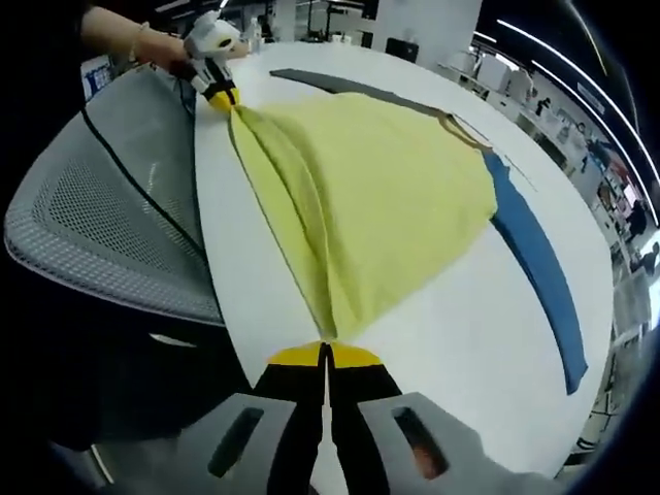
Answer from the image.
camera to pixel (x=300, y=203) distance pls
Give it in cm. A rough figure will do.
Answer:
about 20 centimeters
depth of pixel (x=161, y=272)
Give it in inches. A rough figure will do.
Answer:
about 5 inches
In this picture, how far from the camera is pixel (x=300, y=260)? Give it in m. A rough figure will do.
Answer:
about 0.17 meters
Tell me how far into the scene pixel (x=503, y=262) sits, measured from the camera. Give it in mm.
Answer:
about 182 millimeters
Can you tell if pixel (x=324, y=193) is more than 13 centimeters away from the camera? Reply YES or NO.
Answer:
YES
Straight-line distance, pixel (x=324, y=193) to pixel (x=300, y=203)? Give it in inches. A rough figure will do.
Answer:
about 1 inch
